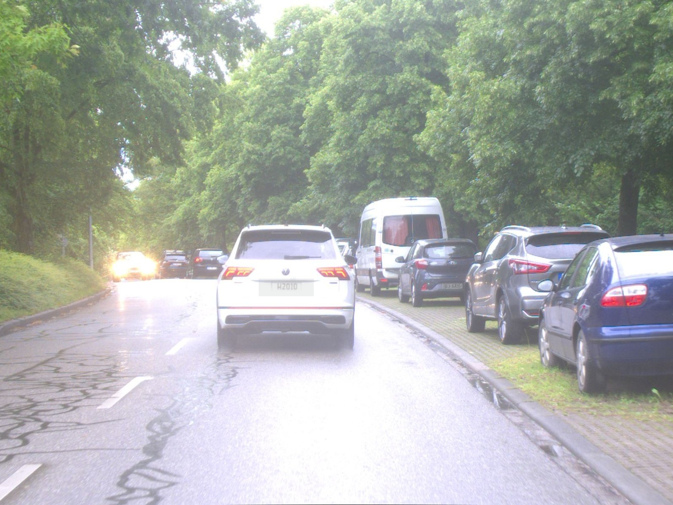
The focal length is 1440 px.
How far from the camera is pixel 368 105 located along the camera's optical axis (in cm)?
6101

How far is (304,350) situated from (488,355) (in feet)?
7.97

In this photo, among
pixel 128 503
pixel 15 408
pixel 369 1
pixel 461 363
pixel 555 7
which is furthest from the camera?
pixel 369 1

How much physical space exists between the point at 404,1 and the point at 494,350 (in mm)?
43438

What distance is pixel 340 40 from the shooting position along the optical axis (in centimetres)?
7043

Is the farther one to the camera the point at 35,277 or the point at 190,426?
the point at 35,277

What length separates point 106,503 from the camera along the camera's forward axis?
8076 mm

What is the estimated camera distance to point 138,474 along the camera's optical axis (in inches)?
348

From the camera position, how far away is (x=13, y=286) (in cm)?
2903

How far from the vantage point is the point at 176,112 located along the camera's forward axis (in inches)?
1636

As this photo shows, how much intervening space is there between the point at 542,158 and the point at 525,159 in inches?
23.0

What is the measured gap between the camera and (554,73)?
28167mm

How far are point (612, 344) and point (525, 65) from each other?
1725 centimetres

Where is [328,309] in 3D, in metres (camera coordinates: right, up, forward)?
(-0.10, -0.70, 17.85)

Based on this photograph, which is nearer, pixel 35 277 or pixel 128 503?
pixel 128 503

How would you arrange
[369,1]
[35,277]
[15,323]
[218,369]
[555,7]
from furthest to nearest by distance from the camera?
[369,1], [35,277], [555,7], [15,323], [218,369]

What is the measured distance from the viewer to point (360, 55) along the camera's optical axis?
204 ft

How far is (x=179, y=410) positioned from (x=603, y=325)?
3.77m

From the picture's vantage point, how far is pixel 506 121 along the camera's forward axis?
93.0 ft

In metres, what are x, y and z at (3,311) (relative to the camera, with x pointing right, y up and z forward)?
(-5.94, -1.04, 25.72)

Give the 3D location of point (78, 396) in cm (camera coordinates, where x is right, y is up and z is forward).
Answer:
(-242, -134, 1354)

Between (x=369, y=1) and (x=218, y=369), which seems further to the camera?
(x=369, y=1)

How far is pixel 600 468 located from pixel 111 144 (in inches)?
1571
